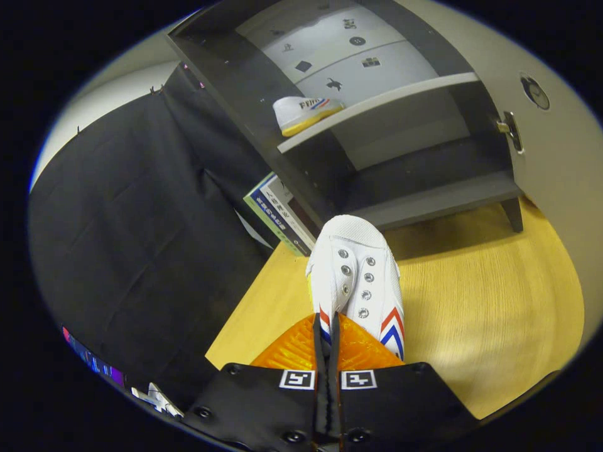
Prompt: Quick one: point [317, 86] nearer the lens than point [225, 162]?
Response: yes

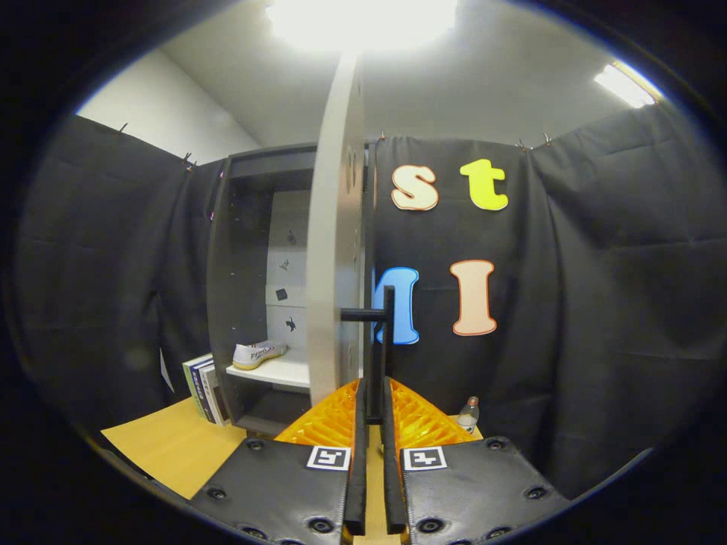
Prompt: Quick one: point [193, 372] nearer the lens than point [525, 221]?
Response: yes

